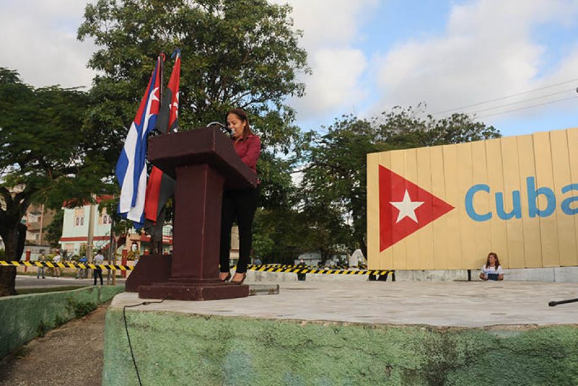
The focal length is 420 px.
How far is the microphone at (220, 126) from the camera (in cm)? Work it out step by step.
Edges: (206, 124), (232, 136)
Actual span across the line of sight: about 20.8 cm
Span in the image = sqrt((232 - 206)^2 + (136 - 124)^2) = 29 px
Depth = focal length * actual span / span in the image = 420 * 20.8 / 29 = 301.2 cm
